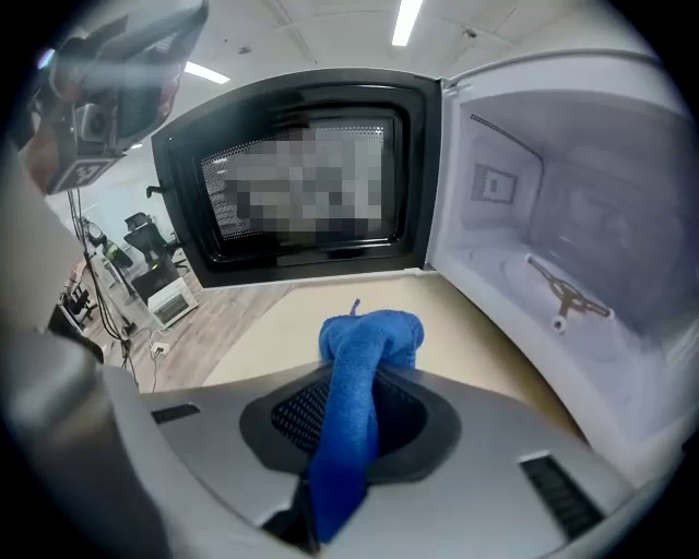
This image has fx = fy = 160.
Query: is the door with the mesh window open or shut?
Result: It's open.
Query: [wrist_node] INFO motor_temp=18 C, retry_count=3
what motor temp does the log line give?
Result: The log gives a motor temp of 18 C.
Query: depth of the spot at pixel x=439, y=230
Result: I'd estimate 193 millimetres.
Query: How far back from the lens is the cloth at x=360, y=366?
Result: Looks like 81 millimetres.
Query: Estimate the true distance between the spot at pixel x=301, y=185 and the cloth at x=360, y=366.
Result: Estimated: 183 millimetres.
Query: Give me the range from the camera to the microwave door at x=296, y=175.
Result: 157 millimetres, roughly.
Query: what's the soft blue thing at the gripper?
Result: a blue cloth
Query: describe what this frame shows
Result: A wrist camera view of a gripper holding a blue cloth in front of an open microwave, with an office-like room in the background.
